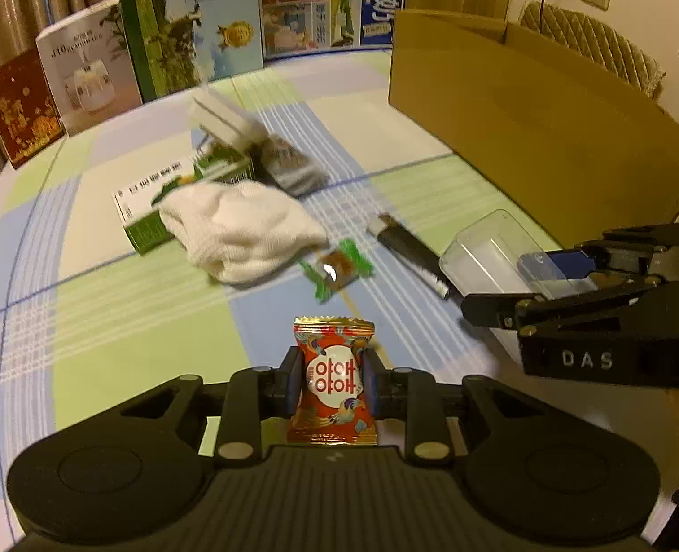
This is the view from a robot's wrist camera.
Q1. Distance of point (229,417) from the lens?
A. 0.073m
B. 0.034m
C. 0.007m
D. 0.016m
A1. A

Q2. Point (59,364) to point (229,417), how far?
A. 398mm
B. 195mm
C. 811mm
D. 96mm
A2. B

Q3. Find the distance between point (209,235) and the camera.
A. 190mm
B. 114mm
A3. A

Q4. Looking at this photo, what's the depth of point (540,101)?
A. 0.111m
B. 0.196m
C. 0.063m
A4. B

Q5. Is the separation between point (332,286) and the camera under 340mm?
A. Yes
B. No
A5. A

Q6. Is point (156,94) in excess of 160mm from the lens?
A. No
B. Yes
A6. B

